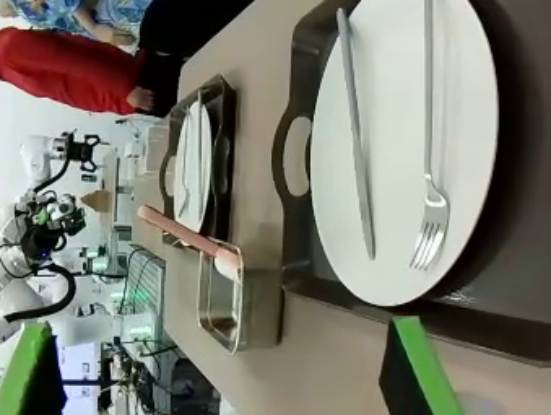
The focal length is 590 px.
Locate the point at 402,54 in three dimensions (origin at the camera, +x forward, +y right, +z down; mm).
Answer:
(441, 100, -118)

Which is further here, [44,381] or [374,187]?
[374,187]

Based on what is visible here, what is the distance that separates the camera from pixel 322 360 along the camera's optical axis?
0.571 metres

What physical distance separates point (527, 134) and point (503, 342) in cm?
12.6

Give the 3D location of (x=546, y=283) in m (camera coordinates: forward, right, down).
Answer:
(0.316, 0.158, 0.046)

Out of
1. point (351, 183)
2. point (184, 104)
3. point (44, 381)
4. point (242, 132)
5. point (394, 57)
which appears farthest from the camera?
point (184, 104)

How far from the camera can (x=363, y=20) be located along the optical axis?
0.494m

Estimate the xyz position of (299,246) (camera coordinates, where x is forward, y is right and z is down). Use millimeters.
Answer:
(607, 25, 40)

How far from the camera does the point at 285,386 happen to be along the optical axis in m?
0.651

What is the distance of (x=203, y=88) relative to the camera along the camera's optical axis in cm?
100.7

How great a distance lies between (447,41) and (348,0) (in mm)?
157

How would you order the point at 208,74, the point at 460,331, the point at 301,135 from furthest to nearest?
the point at 208,74
the point at 301,135
the point at 460,331

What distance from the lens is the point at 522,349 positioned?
31.2cm

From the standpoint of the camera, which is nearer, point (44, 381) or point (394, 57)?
point (44, 381)

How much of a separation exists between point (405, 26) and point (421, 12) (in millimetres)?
22

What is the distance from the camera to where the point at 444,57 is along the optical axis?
390 mm

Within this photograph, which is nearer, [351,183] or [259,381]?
[351,183]

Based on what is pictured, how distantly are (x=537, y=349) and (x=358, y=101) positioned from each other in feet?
0.909

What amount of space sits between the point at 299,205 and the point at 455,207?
0.827 feet

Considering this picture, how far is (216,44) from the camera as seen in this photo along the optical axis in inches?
39.81

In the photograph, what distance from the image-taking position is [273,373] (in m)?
0.685

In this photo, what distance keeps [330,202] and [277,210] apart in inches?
7.23

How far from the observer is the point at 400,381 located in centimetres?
12.7
